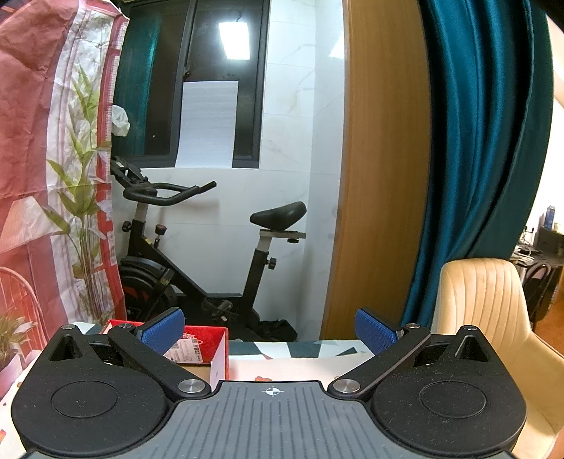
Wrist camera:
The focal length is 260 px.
Query: For this image, determine the depth of the point at 443,228.
Result: It's about 0.739 m away.
Query: Where along the depth axis is the point at 388,259, counting from the camera?
Result: Roughly 0.856 m from the viewpoint.
Query: Checking: how far is the point at 310,417 from my camera right now?
Result: Close to 0.047 m.
Query: Check: the point at 295,305 nearer than 1 m to camera? Write 1 for yes and 0 for no.
Result: 0
Query: I need to know: is the point at 371,146 nearer the camera than the point at 263,293 is? Write 1 for yes and 0 for no.
Result: 1
